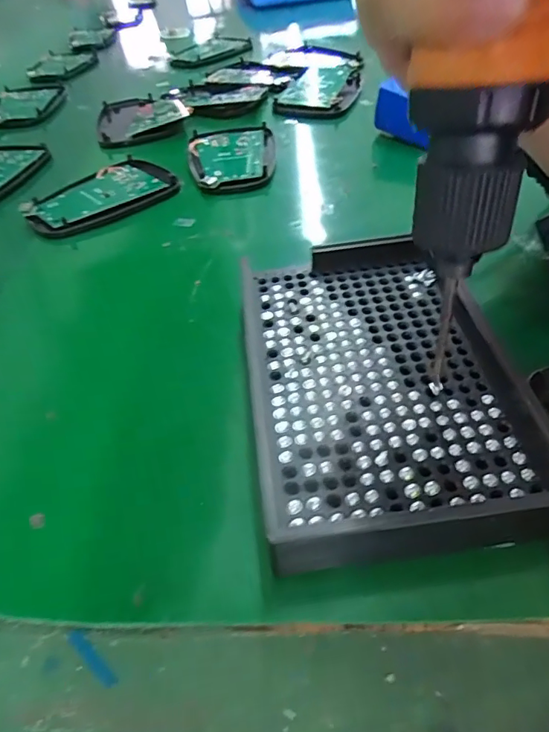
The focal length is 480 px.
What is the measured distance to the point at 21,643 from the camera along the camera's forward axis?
0.453 ft

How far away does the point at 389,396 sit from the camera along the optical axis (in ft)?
0.560

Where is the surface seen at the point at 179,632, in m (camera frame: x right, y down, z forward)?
(-0.027, 0.076, 0.136)

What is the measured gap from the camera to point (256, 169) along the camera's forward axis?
32.4 cm

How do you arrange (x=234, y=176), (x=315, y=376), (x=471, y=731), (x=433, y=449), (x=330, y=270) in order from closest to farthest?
(x=471, y=731), (x=433, y=449), (x=315, y=376), (x=330, y=270), (x=234, y=176)

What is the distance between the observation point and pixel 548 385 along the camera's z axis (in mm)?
178

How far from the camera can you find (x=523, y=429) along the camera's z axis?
157 millimetres

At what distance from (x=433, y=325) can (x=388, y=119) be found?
0.745ft

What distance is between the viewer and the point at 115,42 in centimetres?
65.0

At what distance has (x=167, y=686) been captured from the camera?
0.127 metres

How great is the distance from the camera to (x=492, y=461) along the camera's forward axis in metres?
0.150

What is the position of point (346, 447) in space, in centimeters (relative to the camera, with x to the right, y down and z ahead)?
(2.4, 2.7, 15.8)

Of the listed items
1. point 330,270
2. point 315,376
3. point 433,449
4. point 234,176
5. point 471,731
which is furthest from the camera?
point 234,176

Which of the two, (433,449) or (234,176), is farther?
(234,176)

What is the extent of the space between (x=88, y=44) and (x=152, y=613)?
2.379ft

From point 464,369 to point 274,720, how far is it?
126mm

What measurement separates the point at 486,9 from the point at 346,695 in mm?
159

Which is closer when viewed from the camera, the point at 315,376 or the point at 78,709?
the point at 78,709

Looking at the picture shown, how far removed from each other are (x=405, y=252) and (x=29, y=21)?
2.820 ft

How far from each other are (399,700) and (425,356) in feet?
0.361

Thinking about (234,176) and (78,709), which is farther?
(234,176)

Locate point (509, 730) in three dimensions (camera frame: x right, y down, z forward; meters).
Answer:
(0.056, 0.087, 0.115)

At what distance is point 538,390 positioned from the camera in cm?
17.8
